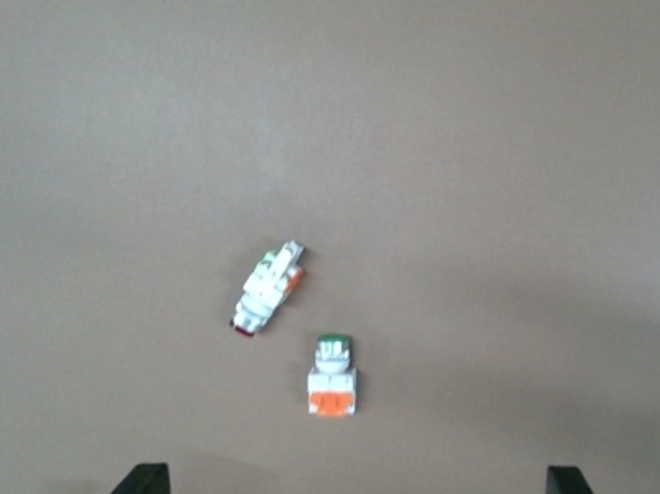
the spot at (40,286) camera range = 0.570 metres
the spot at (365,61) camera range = 0.523 metres
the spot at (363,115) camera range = 0.525 metres
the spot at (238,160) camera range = 0.541 metres
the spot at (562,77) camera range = 0.501 metres
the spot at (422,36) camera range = 0.515 metres
